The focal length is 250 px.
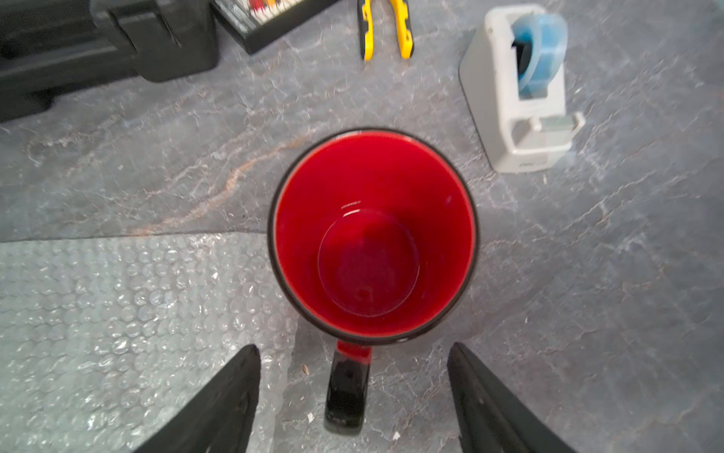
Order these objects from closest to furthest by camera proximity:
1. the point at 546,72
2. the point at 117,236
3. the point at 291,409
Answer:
1. the point at 291,409
2. the point at 546,72
3. the point at 117,236

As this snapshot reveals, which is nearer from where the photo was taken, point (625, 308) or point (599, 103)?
point (625, 308)

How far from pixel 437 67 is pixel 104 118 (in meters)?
0.33

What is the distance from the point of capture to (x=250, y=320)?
18.1 cm

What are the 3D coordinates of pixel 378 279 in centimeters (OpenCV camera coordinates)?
(1.5, 3.7, 17.1)

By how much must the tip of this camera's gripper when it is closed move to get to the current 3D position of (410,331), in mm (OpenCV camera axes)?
(20, -12, -2)

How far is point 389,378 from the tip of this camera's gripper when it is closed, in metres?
0.09

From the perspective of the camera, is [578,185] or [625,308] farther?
[578,185]

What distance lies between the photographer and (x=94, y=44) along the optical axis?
211mm

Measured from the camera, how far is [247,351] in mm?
89

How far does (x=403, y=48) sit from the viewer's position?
251 millimetres

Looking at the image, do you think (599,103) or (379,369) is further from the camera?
(599,103)

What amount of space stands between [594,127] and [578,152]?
3.2 cm

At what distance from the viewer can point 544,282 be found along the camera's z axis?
183 mm

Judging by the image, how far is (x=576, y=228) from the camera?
0.19 metres

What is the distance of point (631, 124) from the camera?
0.733ft

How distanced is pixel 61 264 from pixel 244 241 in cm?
14.6

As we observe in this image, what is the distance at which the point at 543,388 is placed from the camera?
0.527ft

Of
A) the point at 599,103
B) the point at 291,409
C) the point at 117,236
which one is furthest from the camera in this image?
the point at 599,103

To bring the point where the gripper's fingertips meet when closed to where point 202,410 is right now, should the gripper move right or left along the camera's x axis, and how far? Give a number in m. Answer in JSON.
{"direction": "left", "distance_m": 0.040}

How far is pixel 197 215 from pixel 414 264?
180 millimetres

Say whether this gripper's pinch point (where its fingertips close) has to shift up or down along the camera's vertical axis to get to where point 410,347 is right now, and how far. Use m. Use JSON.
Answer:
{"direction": "down", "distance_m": 0.030}

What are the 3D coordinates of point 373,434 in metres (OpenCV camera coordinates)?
(0.011, 0.124, 0.157)

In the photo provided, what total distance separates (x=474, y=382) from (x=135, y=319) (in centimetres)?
22.5

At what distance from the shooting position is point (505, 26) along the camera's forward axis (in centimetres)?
20.1

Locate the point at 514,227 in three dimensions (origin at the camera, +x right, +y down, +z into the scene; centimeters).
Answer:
(12.3, 0.5, 19.7)

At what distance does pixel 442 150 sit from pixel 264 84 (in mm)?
184
